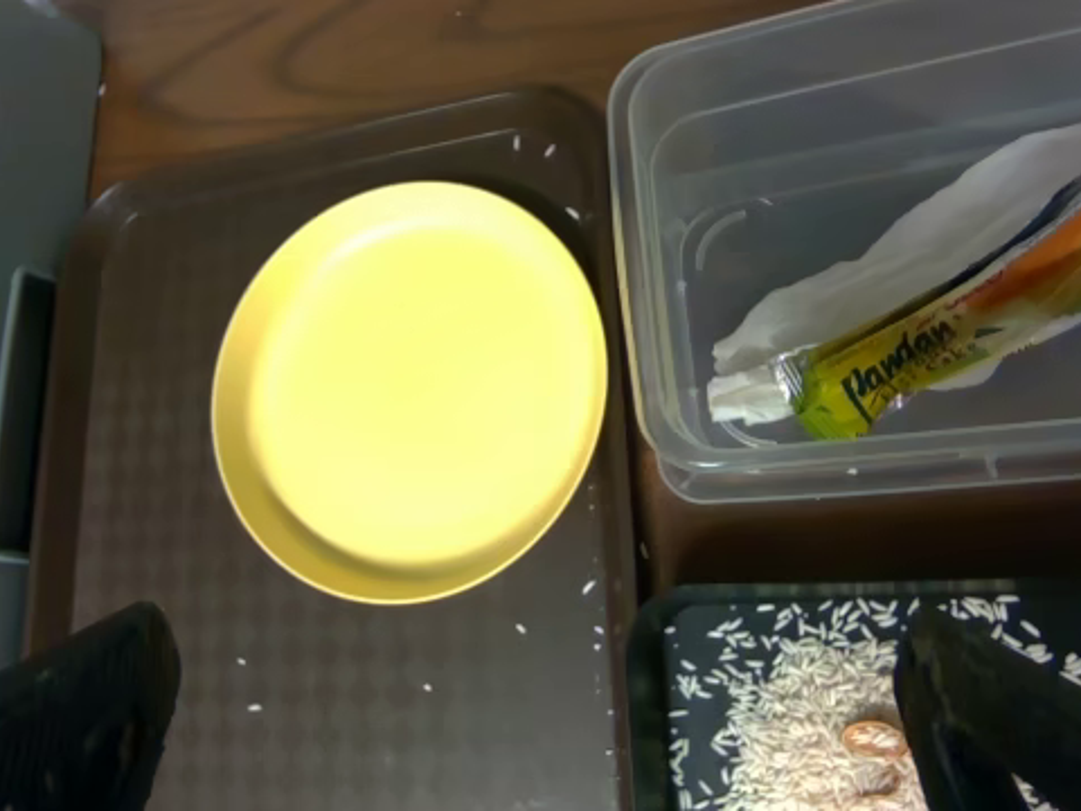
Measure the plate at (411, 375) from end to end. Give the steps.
Physical size ≈ 18.5 cm
Opposite edges: (313, 585), (504, 202)
Size in pixels = sqrt((504 - 313)^2 + (585 - 202)^2) = 428 px
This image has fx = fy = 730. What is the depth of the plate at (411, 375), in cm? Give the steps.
Distance = focal length * physical size / size in pixels = 730 * 18.5 / 428 = 31.6 cm
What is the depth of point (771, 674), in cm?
27.0
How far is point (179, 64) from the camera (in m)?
0.422
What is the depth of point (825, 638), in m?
0.267
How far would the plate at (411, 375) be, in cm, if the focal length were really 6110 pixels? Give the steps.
Distance = focal length * physical size / size in pixels = 6110 * 18.5 / 428 = 264.1 cm
